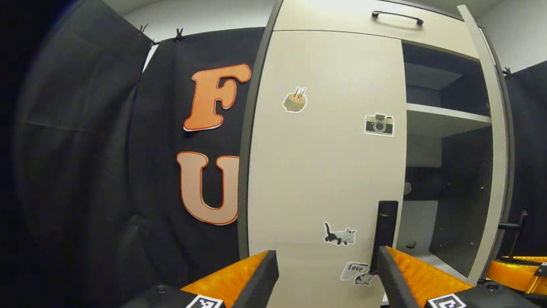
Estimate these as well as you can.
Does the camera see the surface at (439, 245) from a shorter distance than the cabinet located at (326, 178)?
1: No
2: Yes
1

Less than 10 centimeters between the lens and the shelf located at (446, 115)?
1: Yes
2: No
2

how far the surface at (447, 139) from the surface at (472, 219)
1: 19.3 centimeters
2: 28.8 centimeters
2

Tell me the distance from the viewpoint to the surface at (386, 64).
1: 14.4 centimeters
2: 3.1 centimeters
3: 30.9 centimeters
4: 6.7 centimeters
3

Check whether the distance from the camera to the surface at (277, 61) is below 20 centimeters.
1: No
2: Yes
1

